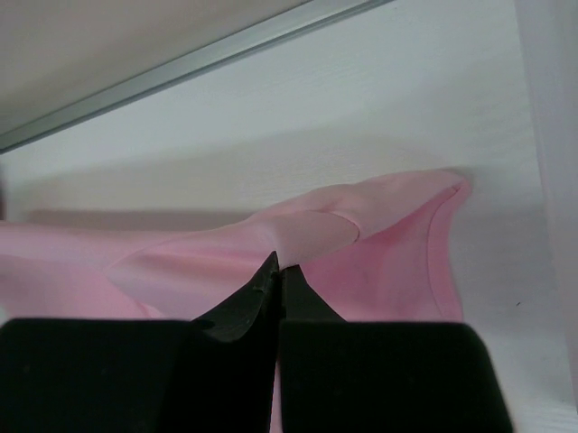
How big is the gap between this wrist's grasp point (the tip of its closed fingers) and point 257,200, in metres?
0.18

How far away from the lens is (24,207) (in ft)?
1.66

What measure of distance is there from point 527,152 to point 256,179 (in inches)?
8.40

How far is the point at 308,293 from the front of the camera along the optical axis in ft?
0.33

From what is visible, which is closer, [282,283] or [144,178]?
[282,283]

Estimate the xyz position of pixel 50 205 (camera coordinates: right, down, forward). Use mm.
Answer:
(-336, -12, 477)

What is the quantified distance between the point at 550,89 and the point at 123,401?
0.28m

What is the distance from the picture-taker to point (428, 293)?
9.43 inches

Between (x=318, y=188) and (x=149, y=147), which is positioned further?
(x=149, y=147)

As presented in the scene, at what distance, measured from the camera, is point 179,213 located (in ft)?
1.21

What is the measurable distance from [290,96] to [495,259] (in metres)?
0.21

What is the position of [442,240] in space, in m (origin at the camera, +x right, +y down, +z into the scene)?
(0.103, 0.019, 0.250)

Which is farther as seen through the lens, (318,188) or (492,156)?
(318,188)

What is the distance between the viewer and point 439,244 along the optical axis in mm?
249

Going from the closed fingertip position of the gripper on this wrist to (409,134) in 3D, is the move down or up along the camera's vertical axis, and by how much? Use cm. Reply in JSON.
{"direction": "up", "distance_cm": 7.9}

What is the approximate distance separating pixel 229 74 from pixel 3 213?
447 mm

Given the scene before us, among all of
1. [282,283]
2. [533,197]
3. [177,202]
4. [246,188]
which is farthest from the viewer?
[177,202]

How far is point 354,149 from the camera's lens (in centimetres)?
28.6

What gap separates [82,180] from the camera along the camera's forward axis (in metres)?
0.45

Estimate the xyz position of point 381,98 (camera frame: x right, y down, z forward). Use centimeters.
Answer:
(6.6, -9.0, 27.7)

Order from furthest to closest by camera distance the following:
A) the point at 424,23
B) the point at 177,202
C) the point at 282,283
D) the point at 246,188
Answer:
the point at 177,202 > the point at 246,188 > the point at 424,23 > the point at 282,283

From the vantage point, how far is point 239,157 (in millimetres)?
337

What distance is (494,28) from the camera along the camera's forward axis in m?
0.24

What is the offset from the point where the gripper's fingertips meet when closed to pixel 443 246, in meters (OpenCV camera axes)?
(0.110, 0.004, 0.101)

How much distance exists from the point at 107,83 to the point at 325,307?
460 millimetres

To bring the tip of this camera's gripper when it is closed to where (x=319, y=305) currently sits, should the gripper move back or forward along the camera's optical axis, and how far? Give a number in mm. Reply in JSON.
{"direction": "back", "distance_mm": 59}

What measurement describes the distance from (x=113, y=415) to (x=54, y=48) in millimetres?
437
